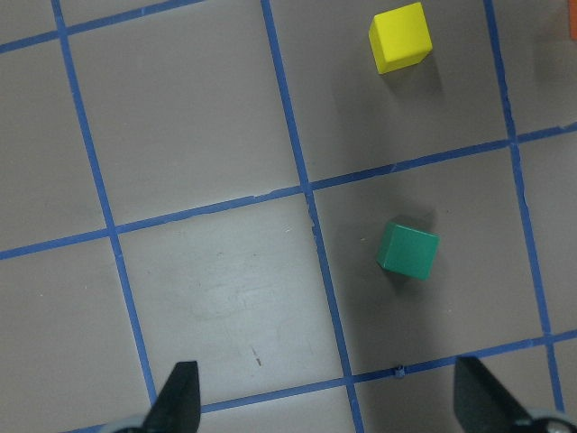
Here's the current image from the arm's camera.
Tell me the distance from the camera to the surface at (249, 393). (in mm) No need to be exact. ~510 mm
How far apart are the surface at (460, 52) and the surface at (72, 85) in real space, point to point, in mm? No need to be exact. ~448 mm
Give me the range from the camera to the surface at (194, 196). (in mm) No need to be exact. ~494 mm
